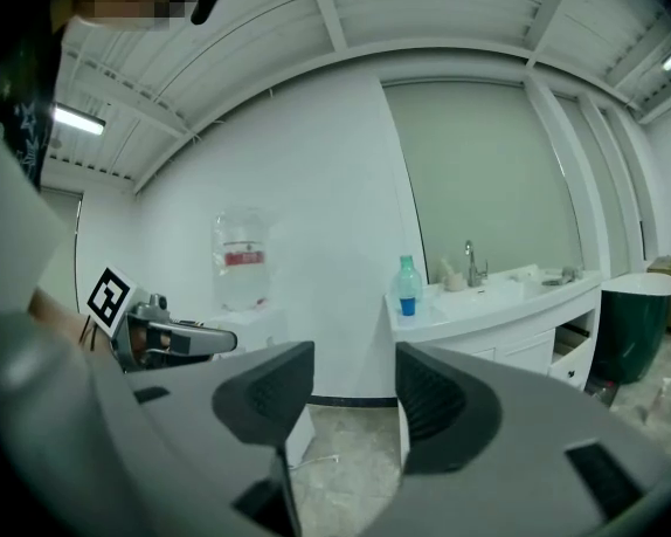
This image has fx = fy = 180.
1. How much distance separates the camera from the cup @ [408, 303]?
65.1 cm
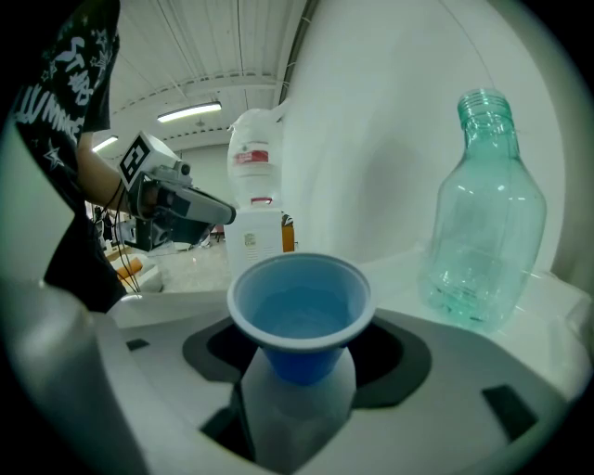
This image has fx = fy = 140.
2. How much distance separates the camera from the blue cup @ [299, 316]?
10.5 cm
